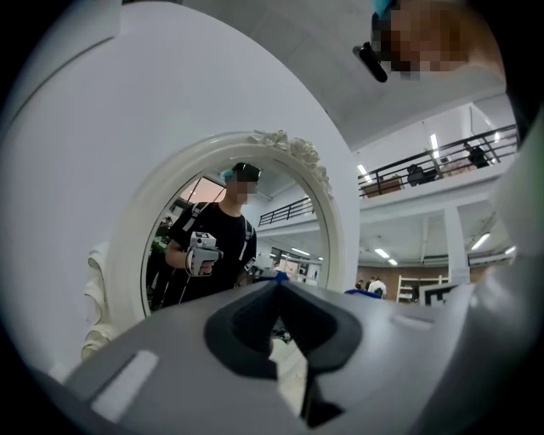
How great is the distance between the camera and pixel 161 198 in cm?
16.0

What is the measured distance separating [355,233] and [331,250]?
281mm

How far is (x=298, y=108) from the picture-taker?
48.3cm

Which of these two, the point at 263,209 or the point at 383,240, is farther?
the point at 263,209

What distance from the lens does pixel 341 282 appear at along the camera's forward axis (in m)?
0.354

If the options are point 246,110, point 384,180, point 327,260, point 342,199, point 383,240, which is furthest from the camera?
point 383,240

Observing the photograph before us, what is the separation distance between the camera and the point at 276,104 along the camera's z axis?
0.395 m

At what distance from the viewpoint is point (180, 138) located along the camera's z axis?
0.609 feet

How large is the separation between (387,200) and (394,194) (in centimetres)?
18.1

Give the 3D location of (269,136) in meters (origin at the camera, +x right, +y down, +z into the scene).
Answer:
(-0.014, -0.199, 0.281)

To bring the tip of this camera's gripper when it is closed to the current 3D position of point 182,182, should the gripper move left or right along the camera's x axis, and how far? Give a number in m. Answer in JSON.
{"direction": "left", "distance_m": 0.171}

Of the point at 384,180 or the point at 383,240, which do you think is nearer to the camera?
the point at 384,180

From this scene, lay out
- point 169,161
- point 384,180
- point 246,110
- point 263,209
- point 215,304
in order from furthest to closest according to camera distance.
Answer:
point 263,209
point 384,180
point 246,110
point 169,161
point 215,304

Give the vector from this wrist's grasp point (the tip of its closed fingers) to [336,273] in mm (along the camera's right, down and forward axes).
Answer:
(180, 121, 251)

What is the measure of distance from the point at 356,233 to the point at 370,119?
400.1 cm

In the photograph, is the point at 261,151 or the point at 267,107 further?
the point at 267,107

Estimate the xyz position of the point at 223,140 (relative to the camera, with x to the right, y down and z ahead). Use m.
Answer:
(-0.105, -0.155, 0.223)

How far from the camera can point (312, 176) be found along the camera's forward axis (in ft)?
1.193

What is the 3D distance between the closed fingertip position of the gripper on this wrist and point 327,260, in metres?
0.336

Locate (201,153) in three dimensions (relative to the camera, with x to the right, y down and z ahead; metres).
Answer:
(-0.133, -0.117, 0.198)

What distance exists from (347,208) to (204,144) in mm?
584

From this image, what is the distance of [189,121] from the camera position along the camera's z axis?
20.0 cm

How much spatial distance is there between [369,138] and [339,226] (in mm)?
4198

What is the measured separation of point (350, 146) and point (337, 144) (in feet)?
12.788

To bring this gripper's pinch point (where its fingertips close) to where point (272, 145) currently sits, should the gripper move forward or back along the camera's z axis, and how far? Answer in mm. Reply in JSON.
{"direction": "forward", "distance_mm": 180}

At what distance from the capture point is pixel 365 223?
2343mm

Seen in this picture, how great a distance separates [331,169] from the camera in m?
0.517
